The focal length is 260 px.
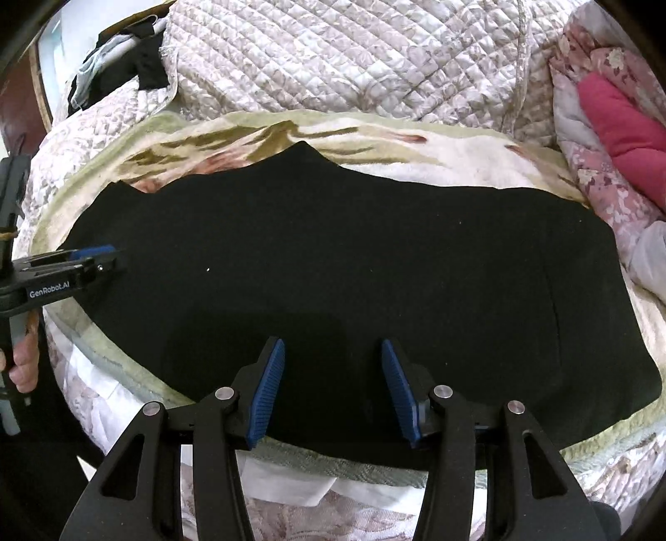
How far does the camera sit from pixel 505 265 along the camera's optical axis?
0.135 meters

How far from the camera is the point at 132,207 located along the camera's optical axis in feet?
0.818

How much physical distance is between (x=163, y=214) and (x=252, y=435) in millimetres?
236

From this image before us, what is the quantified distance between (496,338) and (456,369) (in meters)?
0.030

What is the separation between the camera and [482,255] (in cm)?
14.3

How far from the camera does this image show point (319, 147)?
0.300 meters

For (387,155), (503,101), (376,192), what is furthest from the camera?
(503,101)

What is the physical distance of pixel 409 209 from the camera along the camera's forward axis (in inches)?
7.03

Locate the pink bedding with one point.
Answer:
(616, 120)

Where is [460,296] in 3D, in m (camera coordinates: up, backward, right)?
(-0.010, -0.130, 0.072)

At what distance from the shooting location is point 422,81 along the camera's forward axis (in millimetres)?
330

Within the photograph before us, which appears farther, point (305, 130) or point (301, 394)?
point (305, 130)

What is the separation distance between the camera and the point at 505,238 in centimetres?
14.7

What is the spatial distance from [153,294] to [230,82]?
0.519 m

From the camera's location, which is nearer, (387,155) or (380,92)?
(387,155)

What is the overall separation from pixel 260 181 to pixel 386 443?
0.726ft

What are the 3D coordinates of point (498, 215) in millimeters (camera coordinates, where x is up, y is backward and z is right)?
(48, -161, 128)

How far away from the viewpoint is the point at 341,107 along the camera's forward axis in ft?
1.334
